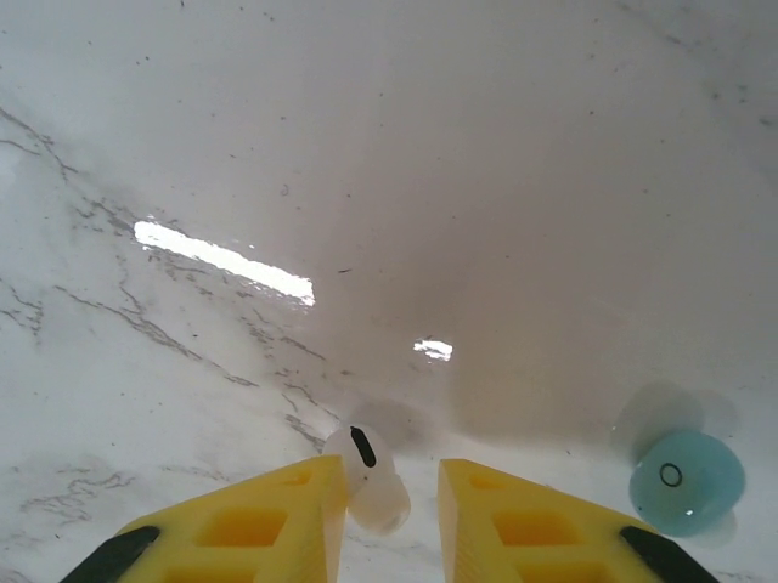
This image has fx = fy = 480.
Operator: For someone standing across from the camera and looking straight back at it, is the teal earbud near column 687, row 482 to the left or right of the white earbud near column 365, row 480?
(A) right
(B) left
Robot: B
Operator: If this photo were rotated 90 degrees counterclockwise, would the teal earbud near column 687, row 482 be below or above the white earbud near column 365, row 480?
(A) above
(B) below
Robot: A
